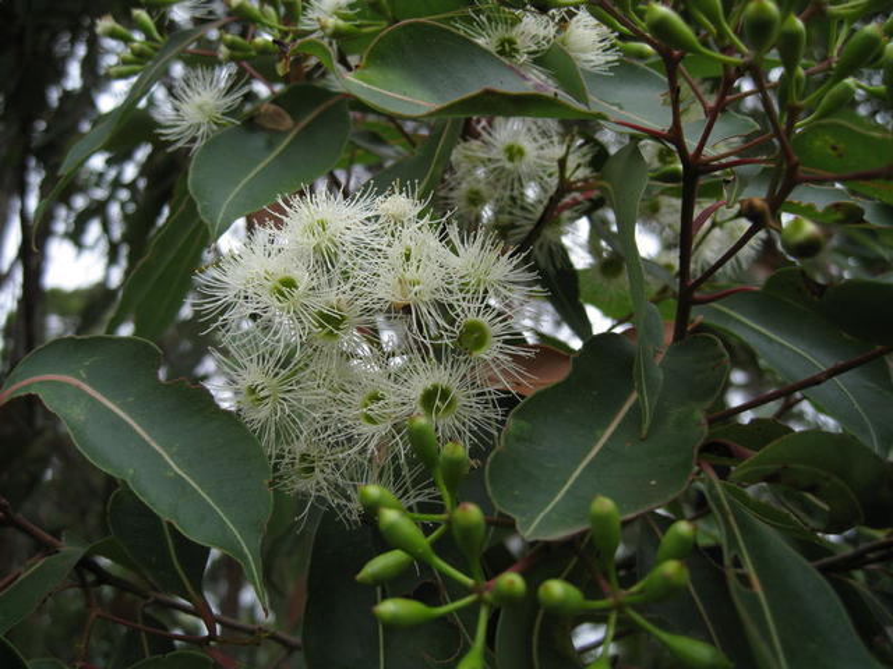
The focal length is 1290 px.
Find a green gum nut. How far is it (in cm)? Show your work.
Pixel: (604, 527)
Edges: (602, 495), (609, 563)
Apparent size = sqrt((609 - 602)**2 + (563 - 495)**2) = 68 px
True size ~ 1.3 cm
Distance = focal length * true size / apparent size = 1290 * 1.3 / 68 = 24.7 cm
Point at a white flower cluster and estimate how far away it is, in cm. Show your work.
Pixel: (364, 337)
Edges: (228, 390), (529, 273)
Apparent size = sqrt((529 - 228)**2 + (390 - 273)**2) = 323 px
True size ~ 7.8 cm
Distance = focal length * true size / apparent size = 1290 * 7.8 / 323 = 31.2 cm
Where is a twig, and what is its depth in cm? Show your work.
Pixel: (803, 383)
Edges: (708, 421), (892, 347)
Apparent size = sqrt((892 - 708)**2 + (421 - 347)**2) = 198 px
True size ~ 4.5 cm
Distance = focal length * true size / apparent size = 1290 * 4.5 / 198 = 29.3 cm
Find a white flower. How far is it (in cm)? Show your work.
Pixel: (514, 154)
Edges: (452, 158), (563, 151)
Apparent size = sqrt((563 - 452)**2 + (158 - 151)**2) = 111 px
True size ~ 3.2 cm
Distance = focal length * true size / apparent size = 1290 * 3.2 / 111 = 37.2 cm
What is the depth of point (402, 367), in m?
0.307
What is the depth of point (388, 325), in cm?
31.1
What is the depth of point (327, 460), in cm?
31.3
